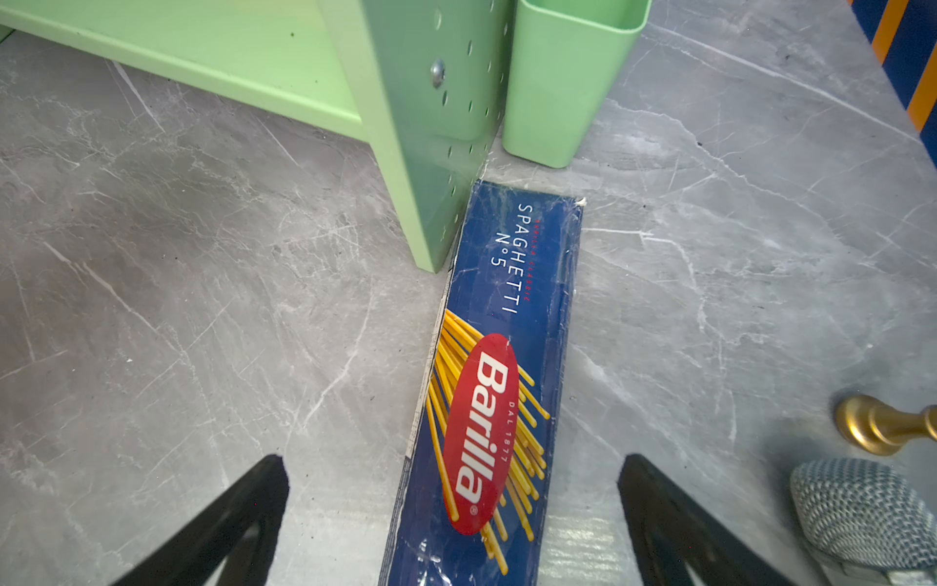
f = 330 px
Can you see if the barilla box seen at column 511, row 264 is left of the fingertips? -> No.
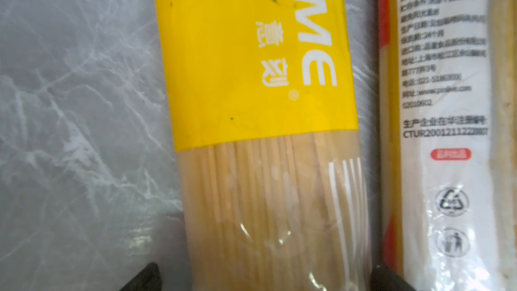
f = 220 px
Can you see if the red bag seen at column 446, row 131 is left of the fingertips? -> No.
